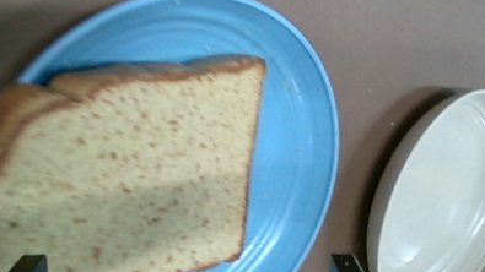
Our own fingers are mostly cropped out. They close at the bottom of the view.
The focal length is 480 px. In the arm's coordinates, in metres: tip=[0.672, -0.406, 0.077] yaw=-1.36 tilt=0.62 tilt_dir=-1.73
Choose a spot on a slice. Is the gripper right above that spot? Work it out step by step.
Slice: pixel (111, 170)
Spot straight below the gripper: (139, 210)
Gap right in the image: about -0.011 m
Gap up in the image: about 0.022 m
Image right, in the arm's axes = (cos(yaw), sin(yaw)) = (cos(-1.36), sin(-1.36)) = (0.209, -0.978)
Image up, in the arm's axes = (-sin(yaw), cos(yaw)) = (0.978, 0.209)
Move = gap right * image right + gap up * image up = -0.011 * (0.209, -0.978) + 0.022 * (0.978, 0.209) = (0.019, 0.015) m
Goal = tip + move = (0.672, -0.406) + (0.019, 0.015) = (0.691, -0.391) m
Length of the move = sqrt(0.019^2 + 0.015^2) = 0.024 m
Lined up (within 0.02 m)? 0.024 >= 0.02, so no
